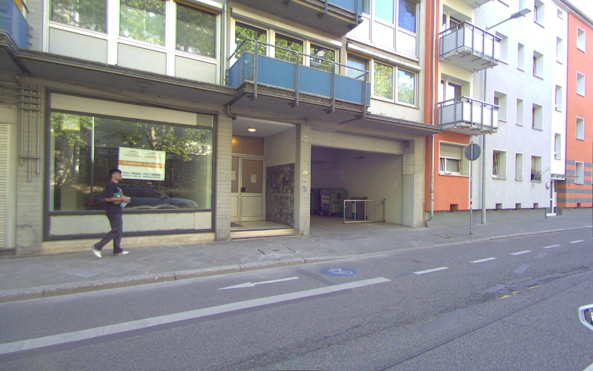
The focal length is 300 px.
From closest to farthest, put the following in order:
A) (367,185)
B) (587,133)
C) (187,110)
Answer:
(187,110), (367,185), (587,133)

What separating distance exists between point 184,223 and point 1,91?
14.5 feet

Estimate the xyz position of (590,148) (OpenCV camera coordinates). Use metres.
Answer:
(20.21, -2.60, 21.04)

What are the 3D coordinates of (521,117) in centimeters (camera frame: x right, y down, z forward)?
(1187, -361, 1619)

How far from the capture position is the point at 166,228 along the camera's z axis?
767cm

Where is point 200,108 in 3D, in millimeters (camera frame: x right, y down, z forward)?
(-2589, -1994, 7988)

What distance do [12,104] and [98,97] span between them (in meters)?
1.51

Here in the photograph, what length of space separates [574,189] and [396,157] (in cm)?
1526

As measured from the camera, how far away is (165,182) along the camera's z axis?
17.4m

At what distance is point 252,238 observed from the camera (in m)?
8.45

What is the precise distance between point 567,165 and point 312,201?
16489 millimetres

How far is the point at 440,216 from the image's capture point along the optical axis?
1303cm

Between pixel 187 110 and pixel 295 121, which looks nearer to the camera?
pixel 187 110

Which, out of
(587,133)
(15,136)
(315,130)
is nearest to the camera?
(15,136)

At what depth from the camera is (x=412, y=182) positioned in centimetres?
1213

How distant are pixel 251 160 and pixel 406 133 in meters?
6.26

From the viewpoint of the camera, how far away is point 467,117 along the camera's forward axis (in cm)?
1181

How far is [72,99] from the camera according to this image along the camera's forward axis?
6619 millimetres

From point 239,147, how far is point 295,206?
3159 mm

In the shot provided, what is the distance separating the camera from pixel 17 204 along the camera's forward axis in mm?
6118

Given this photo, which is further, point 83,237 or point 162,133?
point 162,133

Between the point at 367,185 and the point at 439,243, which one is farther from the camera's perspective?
the point at 367,185

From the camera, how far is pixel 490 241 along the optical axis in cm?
944
